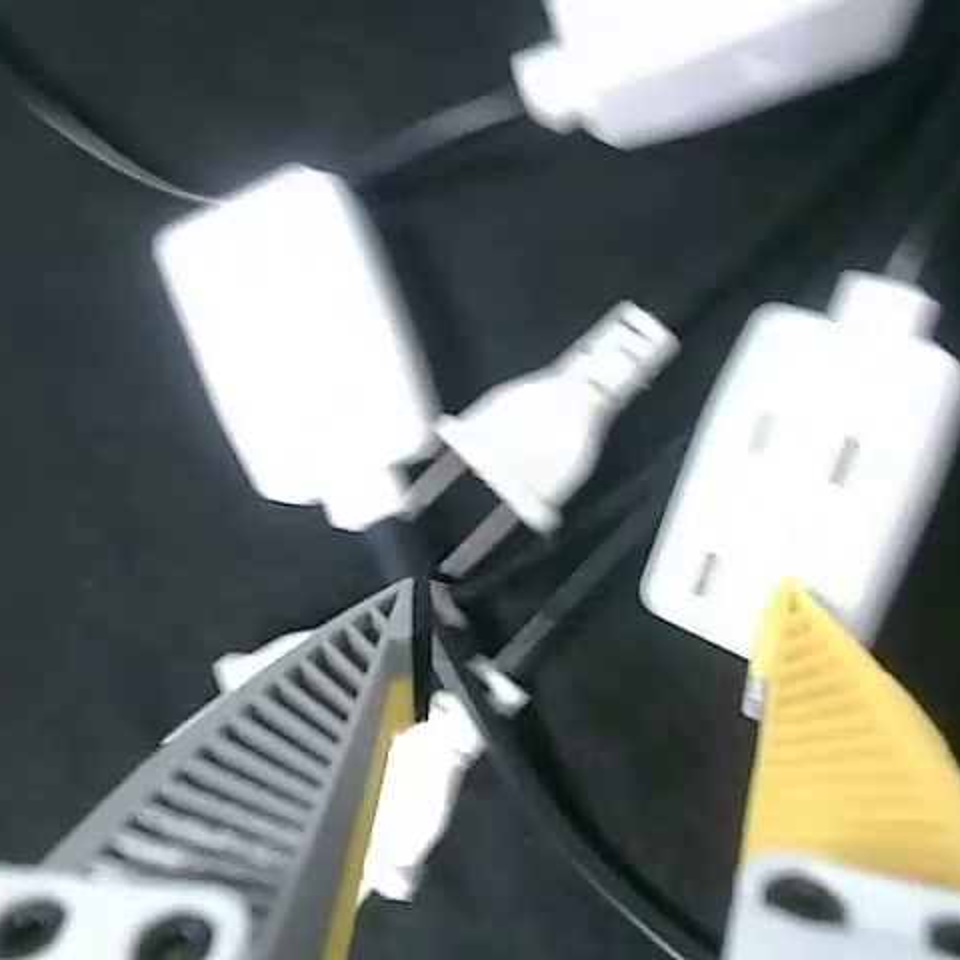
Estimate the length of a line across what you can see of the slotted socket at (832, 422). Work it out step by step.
Physical size ≈ 6.0 cm
Edge pixels: (735, 652), (893, 282)
Size in pixels = √((893 - 735)² + (652 - 282)²) = 402 px
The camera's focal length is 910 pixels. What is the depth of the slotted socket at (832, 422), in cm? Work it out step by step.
Distance = focal length × physical size / size in pixels = 910 × 6.0 / 402 = 13.6 cm
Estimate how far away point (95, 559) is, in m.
0.167
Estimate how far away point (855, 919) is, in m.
0.070
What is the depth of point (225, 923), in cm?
7.0
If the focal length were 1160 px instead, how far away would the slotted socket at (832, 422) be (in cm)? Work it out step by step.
Distance = focal length × physical size / size in pixels = 1160 × 6.0 / 402 = 17.3 cm
